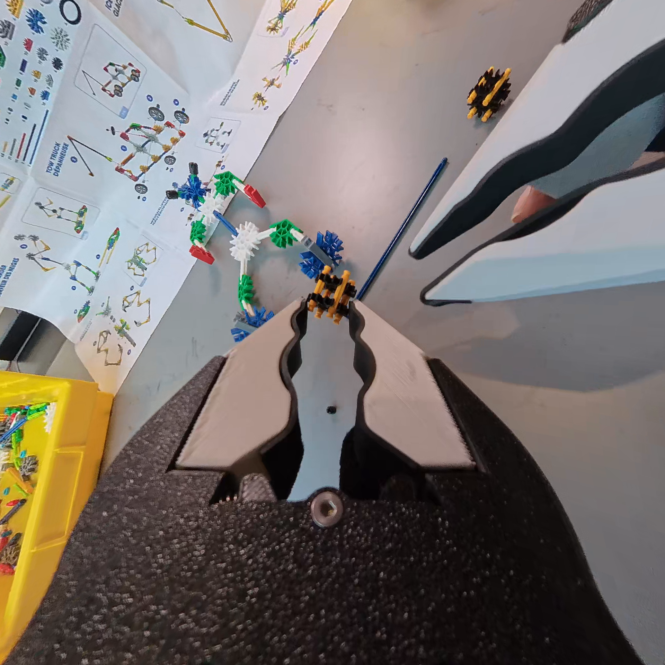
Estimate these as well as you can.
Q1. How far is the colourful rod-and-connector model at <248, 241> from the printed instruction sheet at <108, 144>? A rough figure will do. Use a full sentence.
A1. Taking depth into account, the colourful rod-and-connector model at <248, 241> and the printed instruction sheet at <108, 144> are 27cm apart.

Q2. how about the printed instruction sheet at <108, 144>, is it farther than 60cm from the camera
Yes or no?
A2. no

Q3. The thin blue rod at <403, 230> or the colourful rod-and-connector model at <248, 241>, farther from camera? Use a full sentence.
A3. Depth comparison of the thin blue rod at <403, 230> and the colourful rod-and-connector model at <248, 241>: the farther is the colourful rod-and-connector model.

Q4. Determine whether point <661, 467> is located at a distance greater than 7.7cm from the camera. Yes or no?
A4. yes

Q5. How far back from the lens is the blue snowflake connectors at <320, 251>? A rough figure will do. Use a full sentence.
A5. The distance from the camera to the blue snowflake connectors at <320, 251> is 20cm.

